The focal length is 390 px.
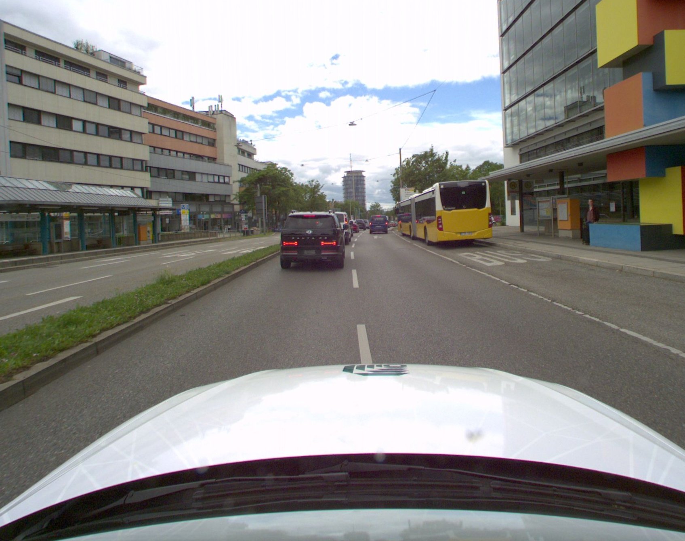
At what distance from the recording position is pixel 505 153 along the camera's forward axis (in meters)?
33.7

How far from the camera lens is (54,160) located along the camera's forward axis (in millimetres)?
45156

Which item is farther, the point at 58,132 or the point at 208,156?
the point at 208,156

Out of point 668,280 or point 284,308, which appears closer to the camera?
point 284,308

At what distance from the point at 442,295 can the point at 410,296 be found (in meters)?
0.66

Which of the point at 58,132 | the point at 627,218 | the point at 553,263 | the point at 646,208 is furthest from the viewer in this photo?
the point at 58,132

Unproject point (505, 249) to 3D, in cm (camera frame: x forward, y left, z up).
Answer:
(1565, -669, 86)

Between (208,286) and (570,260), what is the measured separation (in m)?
9.95

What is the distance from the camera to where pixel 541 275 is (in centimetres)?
917

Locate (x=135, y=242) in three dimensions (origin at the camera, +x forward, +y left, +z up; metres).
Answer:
(36.03, 18.19, 2.67)

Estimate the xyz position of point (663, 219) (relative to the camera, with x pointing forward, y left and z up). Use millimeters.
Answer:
(11471, -10063, 1568)

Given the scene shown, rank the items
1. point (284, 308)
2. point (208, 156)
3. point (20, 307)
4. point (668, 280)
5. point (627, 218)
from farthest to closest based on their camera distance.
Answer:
point (208, 156)
point (627, 218)
point (20, 307)
point (668, 280)
point (284, 308)

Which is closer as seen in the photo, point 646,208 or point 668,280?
point 668,280

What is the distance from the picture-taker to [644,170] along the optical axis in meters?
11.2

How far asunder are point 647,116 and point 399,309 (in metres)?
10.6

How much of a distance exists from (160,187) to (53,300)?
61839 millimetres

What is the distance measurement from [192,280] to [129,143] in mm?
54002

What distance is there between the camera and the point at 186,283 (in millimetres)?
8445

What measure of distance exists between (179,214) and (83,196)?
3817 cm

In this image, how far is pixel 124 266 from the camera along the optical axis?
15.7m

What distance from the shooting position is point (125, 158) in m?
53.4

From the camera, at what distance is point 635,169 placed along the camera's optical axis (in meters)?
11.5

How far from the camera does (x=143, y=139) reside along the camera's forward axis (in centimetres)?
6361
